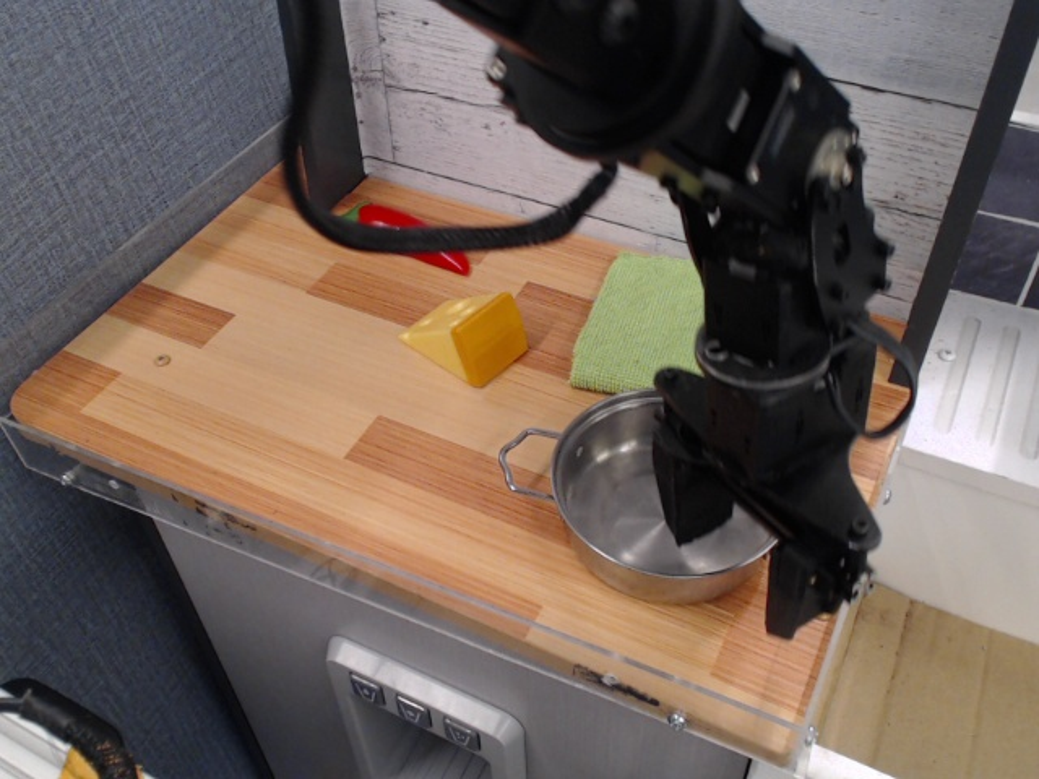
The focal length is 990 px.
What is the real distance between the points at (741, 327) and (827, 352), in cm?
2.8
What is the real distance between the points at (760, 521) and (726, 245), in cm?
10.6
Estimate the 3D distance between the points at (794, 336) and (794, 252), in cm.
2.4
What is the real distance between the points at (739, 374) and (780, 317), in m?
0.024
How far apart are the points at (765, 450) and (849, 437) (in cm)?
3.8
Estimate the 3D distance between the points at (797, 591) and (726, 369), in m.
0.079
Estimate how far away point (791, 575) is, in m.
0.312
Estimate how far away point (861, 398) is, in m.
0.316
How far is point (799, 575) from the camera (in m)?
0.307
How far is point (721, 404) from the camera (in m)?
0.310
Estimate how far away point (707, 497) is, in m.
0.377
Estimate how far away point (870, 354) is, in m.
0.305
